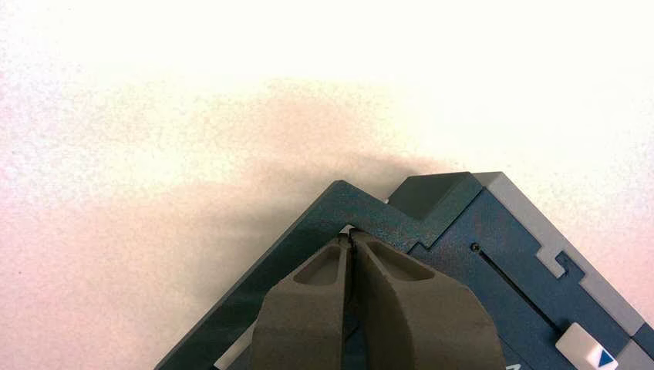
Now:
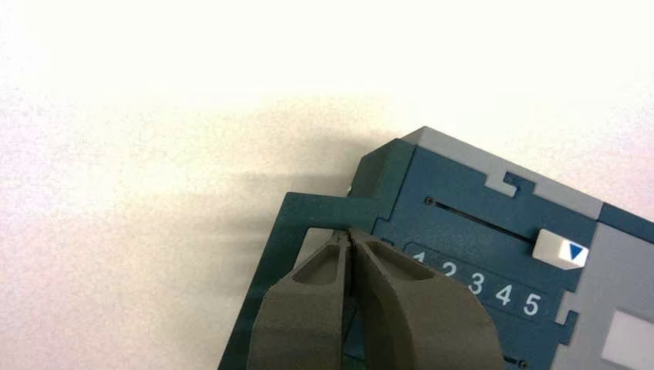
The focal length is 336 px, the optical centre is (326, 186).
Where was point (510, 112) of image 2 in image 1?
[574, 93]
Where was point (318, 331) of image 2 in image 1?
on the gripper
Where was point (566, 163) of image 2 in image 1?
[631, 154]
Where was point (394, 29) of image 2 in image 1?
out of view
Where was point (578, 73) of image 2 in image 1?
out of view
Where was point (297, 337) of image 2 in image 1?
on the gripper
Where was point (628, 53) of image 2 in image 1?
out of view
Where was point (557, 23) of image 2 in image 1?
out of view
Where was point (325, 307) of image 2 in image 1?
on the gripper
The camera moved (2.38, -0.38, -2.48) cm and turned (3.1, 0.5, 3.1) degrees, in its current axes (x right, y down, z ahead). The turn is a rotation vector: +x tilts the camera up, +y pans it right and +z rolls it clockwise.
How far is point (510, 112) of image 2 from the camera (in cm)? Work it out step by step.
Match in image 1: (574, 93)
Lens distortion: small
With the camera's turn undone = (574, 93) rotated by (-3.1, -0.5, -3.1) degrees = (561, 100)
Parallax in x = 561 - 510 = 51 px
Pixels from centre = 561 - 326 = 235 px
Depth = (focal length × move right - pixels from centre × move ahead) / parallax = (336 × 2.38 - 235 × (-2.48)) / 51 = (799.68 - (-582.8)) / 51 = 1382.48 / 51 = 27.1 cm
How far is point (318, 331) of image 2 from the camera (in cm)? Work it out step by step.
Match in image 1: it moves with the camera, so can't triangulate
Depth ≈ 7.0 cm
